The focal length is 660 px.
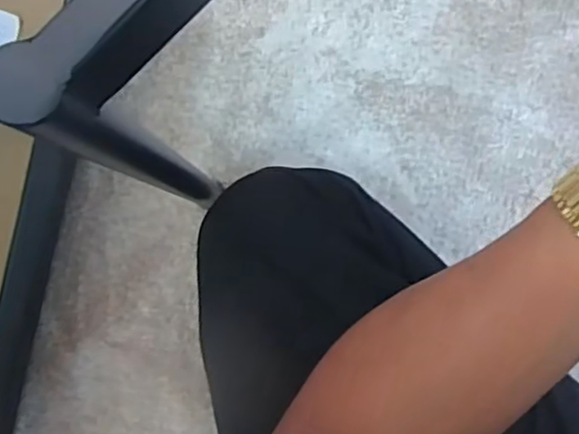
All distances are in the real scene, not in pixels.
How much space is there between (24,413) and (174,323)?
0.159 meters

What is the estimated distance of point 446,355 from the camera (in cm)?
31.7

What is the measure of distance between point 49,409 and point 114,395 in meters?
0.060

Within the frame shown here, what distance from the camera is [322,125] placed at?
0.554 m

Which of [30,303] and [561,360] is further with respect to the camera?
[30,303]

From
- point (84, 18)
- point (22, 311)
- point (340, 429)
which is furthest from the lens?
point (22, 311)

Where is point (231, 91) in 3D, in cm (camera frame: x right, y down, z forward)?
(-5.0, -10.6, 56.3)

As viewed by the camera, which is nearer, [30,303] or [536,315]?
[536,315]

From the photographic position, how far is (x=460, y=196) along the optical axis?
0.552 metres

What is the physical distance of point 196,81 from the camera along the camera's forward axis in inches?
22.17

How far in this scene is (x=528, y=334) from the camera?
0.991ft

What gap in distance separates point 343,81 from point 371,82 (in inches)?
0.89

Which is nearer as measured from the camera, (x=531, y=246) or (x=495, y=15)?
(x=531, y=246)

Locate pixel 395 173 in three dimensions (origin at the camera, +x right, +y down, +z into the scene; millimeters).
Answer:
(87, -35, 552)

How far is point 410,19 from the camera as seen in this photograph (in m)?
0.550

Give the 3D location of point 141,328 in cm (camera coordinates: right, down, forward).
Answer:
(-12.9, 9.7, 56.2)

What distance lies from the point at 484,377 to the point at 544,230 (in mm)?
75

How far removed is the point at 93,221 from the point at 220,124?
0.137 meters

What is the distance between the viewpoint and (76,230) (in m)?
0.563

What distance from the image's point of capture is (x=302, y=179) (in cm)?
43.7

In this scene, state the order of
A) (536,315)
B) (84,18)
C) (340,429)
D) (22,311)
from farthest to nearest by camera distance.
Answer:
(22,311), (340,429), (536,315), (84,18)

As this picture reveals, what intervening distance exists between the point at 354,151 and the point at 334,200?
129 mm

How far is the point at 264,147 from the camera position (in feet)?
1.832
